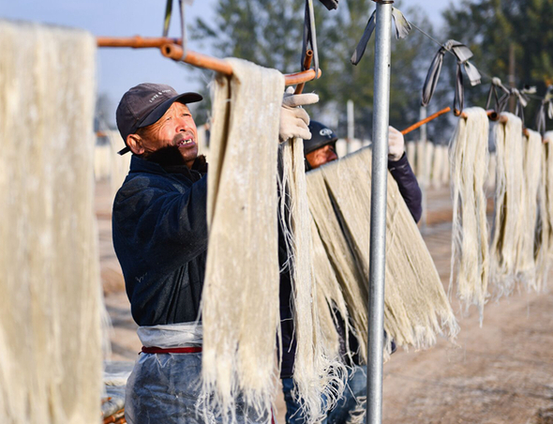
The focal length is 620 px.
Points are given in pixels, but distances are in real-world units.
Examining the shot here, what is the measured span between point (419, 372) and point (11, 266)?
4.54 meters

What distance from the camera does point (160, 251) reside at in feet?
5.21

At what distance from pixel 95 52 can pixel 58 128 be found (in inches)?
6.1

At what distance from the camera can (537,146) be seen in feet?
10.3

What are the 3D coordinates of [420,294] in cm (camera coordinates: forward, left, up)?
(236, -54, -31)

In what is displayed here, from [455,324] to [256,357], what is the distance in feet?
3.98

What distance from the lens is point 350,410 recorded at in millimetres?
2738

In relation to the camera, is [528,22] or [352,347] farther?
[528,22]

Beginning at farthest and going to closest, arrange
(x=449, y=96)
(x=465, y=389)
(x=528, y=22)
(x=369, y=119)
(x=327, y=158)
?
(x=449, y=96), (x=369, y=119), (x=528, y=22), (x=465, y=389), (x=327, y=158)

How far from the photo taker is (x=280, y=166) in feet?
5.55

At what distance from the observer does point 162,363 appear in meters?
1.84

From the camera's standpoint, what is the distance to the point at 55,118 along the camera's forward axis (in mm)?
1082

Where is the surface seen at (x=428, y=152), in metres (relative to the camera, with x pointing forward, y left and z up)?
(17.54, -4.29, 1.68)

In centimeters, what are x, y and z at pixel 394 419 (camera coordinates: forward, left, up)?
(420, -79, -140)

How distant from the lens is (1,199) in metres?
1.03

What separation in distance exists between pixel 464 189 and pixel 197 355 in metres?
1.25

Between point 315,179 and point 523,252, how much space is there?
51.7 inches

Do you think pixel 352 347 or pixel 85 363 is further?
pixel 352 347

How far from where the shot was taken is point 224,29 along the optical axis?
27.7 m

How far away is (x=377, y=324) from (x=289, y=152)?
1.74ft

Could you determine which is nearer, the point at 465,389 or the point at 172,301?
the point at 172,301

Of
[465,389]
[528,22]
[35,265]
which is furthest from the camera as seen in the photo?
[528,22]

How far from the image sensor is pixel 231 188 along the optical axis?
54.0 inches
